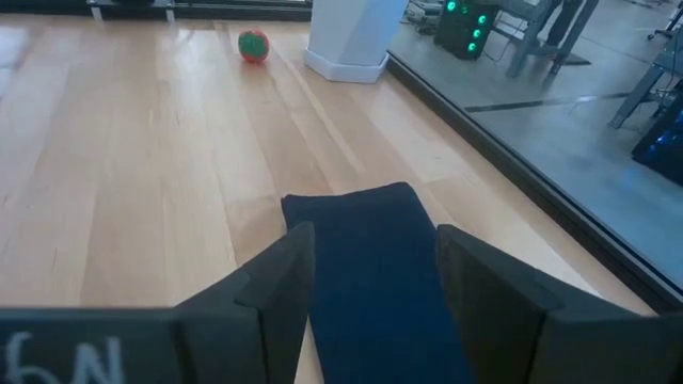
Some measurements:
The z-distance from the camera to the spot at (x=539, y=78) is 299.4 centimetres.
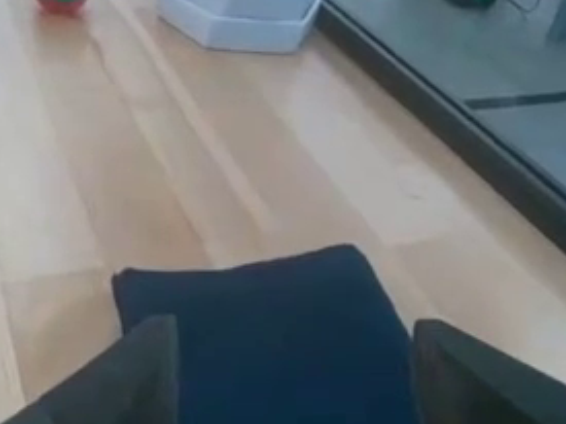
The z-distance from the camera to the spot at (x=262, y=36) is 51.1 centimetres.
